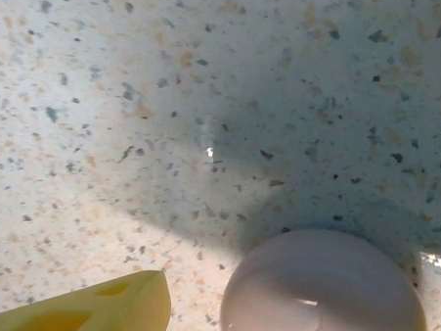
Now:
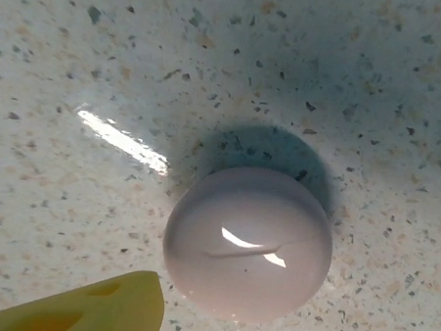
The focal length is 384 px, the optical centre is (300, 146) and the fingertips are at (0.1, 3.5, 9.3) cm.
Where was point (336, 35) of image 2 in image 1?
[267, 67]
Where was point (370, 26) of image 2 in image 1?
[300, 45]
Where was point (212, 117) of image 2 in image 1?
[176, 186]
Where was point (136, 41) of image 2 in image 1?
[89, 129]
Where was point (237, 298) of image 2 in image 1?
out of view
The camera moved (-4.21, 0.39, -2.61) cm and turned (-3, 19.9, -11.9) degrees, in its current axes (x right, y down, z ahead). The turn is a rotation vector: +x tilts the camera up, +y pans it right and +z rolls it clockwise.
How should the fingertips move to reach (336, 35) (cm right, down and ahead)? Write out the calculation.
Same point in image 1: (267, 67)
Lens distortion: small
With the camera's turn undone = (267, 67) rotated by (3, -19.9, 11.9) degrees = (144, 17)
Parallax in x = 144 − 336 = -192 px
Pixels from centre = 144 − 300 = -156 px
Depth = (focal length × move right − pixels from centre × move ahead) / parallax = (384 × (-4.21) − (-156) × (-2.61)) / (-192) = (-1616.64 − 407.16) / (-192) = -2023.8 / (-192) = 10.5 cm
Right of the camera = (x − centre x) × depth / focal length = (336 − 300) × 10.5 / 384 = 1.0 cm
Down from the camera = (y − centre y) × depth / focal length = (35 − 146) × 10.5 / 384 = -3.0 cm
From the fingertips = (right, down, depth) − fingertips = (1.0, -3.0, 10.5) − (0.1, 3.5, 9.3) = (0.9, -6.5, 1.2) cm
Between the fingers? no
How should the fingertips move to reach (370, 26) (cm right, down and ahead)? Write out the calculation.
Same point in image 1: (300, 45)
Lens distortion: small
With the camera's turn undone = (300, 45) rotated by (3, -19.9, 11.9) degrees = (186, 5)
Parallax in x = 186 − 370 = -184 px
Pixels from centre = 186 − 300 = -114 px
Depth = (focal length × move right − pixels from centre × move ahead) / parallax = (384 × (-4.21) − (-114) × (-2.61)) / (-184) = (-1616.64 − 297.54) / (-184) = -1914.18 / (-184) = 10.4 cm
Right of the camera = (x − centre x) × depth / focal length = (370 − 300) × 10.4 / 384 = 1.9 cm
Down from the camera = (y − centre y) × depth / focal length = (26 − 146) × 10.4 / 384 = -3.2 cm
From the fingertips = (right, down, depth) − fingertips = (1.9, -3.2, 10.4) − (0.1, 3.5, 9.3) = (1.8, -6.7, 1.1) cm
Between the fingers? no
